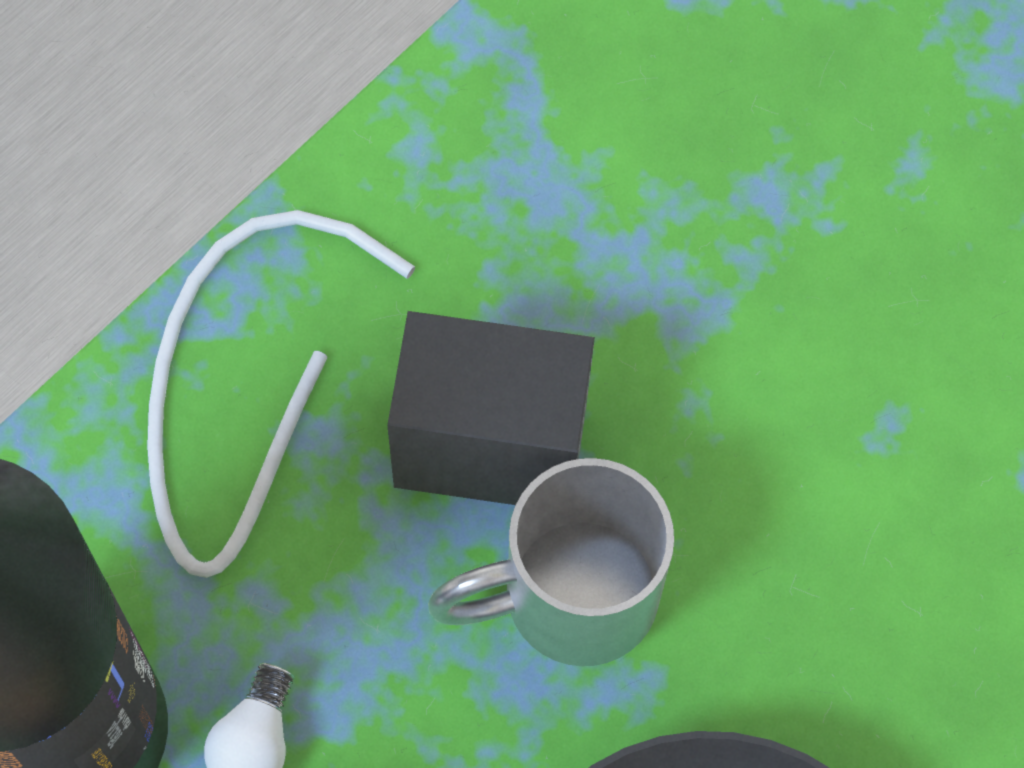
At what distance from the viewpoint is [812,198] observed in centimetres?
111.2

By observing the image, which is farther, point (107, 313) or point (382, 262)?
point (107, 313)

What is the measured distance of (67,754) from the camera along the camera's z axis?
0.890 metres

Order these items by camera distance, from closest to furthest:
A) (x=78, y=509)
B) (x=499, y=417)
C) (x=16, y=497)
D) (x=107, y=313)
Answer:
(x=16, y=497), (x=499, y=417), (x=78, y=509), (x=107, y=313)

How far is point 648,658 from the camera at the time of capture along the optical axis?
1031 millimetres

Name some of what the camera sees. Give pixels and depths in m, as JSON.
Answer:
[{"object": "box", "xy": [485, 406], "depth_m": 0.983}]

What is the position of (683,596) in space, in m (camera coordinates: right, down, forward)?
(0.076, 0.094, 1.042)

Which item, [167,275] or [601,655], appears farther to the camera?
[167,275]

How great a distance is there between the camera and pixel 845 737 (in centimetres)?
102.0

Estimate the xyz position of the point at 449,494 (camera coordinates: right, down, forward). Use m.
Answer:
(-0.028, 0.049, 1.054)

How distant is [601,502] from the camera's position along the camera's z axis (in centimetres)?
101.9

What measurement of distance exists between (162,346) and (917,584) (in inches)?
14.04

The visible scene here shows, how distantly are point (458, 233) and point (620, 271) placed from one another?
0.078 metres

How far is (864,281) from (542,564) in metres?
0.205

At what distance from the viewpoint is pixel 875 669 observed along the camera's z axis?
3.382 feet

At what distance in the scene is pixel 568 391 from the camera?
0.986 metres

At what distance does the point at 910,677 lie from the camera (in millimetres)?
1030

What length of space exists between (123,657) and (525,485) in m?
0.214
